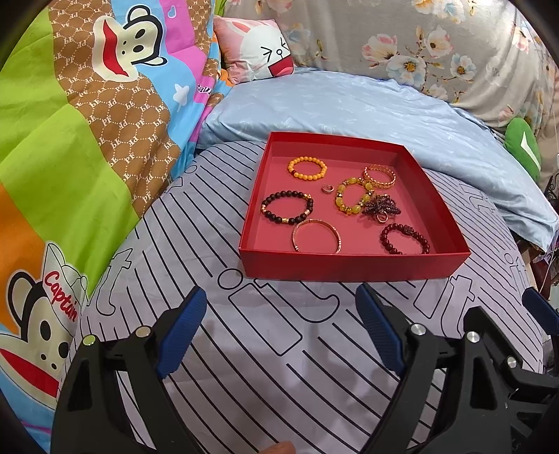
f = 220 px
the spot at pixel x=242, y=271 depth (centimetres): 21.6
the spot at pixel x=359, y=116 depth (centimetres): 44.4
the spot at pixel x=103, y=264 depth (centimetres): 21.0
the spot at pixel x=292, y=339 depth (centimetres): 16.9
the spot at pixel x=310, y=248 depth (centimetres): 23.4
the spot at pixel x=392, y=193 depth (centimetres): 29.8
